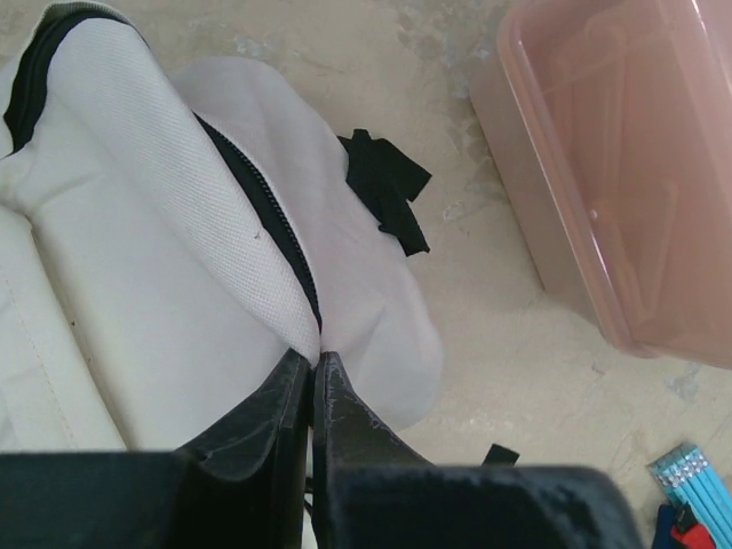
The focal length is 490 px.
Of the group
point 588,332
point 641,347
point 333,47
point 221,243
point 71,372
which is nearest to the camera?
point 221,243

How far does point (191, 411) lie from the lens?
0.220 metres

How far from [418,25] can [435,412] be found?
0.986 feet

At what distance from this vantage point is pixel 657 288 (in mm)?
251

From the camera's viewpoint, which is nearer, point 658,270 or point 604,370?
point 658,270

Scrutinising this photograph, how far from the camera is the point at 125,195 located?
0.213 meters

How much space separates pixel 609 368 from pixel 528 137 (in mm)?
236

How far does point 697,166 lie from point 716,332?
0.077 meters

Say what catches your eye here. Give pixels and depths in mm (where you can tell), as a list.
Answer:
- cream fabric (135, 297): 220 mm
- zip (275, 235)

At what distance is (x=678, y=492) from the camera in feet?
1.394

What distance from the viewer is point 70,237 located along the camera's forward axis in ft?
0.734

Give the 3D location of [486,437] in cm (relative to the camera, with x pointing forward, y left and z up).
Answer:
(41.4, -10.0, -13.5)

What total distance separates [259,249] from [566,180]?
19.9cm

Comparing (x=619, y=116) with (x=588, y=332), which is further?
(x=588, y=332)

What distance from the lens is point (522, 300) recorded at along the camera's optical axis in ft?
1.323

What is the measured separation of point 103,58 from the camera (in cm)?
14.0

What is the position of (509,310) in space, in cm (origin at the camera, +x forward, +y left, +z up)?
(40.3, -11.5, -2.9)

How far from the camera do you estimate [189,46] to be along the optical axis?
13.88 inches
